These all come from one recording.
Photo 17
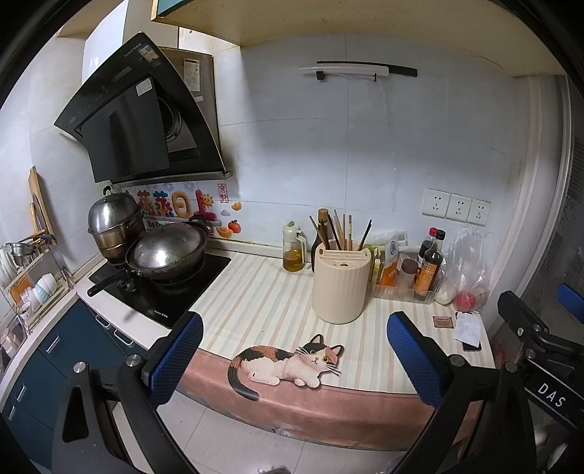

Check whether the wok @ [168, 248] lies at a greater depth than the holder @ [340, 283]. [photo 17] Yes
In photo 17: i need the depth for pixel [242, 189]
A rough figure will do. Approximately 80 cm.
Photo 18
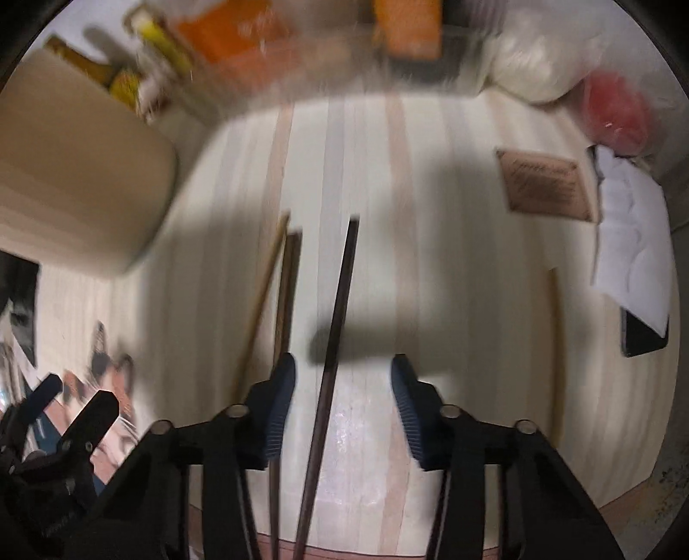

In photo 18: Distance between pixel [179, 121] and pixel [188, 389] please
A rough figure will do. roughly 26 cm
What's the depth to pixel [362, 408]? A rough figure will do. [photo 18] It's roughly 14 cm from the lens.
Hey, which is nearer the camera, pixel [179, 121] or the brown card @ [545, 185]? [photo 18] I'd say the brown card @ [545, 185].
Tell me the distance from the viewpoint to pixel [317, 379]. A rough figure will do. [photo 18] 15 cm.
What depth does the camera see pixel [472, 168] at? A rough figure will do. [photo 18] Depth: 14 cm.
